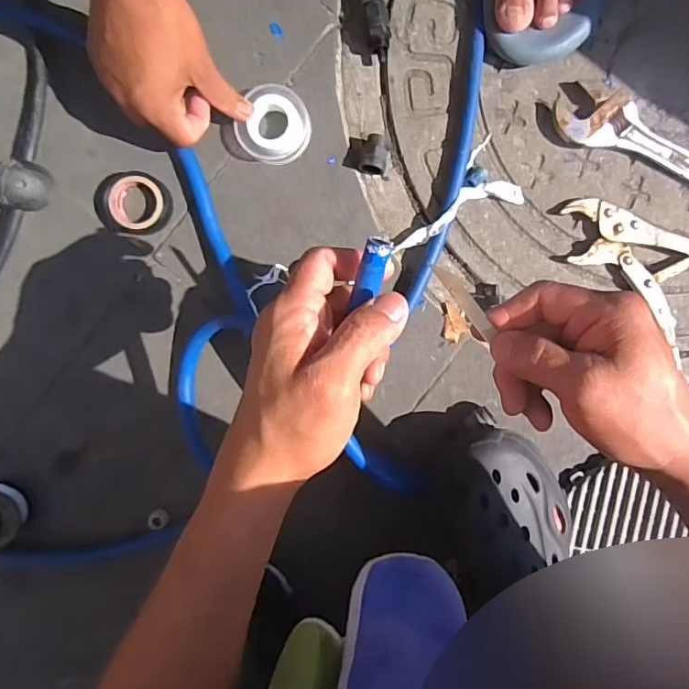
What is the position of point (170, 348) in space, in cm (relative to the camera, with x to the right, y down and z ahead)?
(-17.2, 0.3, 53.9)

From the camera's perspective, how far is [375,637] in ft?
1.050

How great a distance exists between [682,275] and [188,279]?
1.703 ft

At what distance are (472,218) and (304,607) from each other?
440 millimetres

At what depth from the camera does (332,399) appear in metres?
0.247

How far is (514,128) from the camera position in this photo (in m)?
0.510

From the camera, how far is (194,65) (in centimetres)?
44.4

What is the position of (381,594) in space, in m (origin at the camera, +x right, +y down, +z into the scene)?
(0.026, 0.166, 0.355)

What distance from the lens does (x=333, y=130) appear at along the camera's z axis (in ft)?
1.701

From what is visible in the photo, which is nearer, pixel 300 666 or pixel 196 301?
pixel 300 666

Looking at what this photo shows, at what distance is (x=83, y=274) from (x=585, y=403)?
1.585ft

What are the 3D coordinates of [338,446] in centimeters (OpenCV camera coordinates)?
(-0.2, 5.1, 26.7)

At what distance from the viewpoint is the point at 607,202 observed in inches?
20.15

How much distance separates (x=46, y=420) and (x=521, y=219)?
0.524 meters

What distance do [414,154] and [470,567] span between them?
15.83 inches

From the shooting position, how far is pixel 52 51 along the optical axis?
1.684 ft

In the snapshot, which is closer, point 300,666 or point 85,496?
point 300,666

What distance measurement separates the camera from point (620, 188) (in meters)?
0.511

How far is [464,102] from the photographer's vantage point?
50.2 cm

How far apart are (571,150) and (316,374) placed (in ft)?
1.388

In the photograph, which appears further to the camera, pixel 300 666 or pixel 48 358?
pixel 48 358
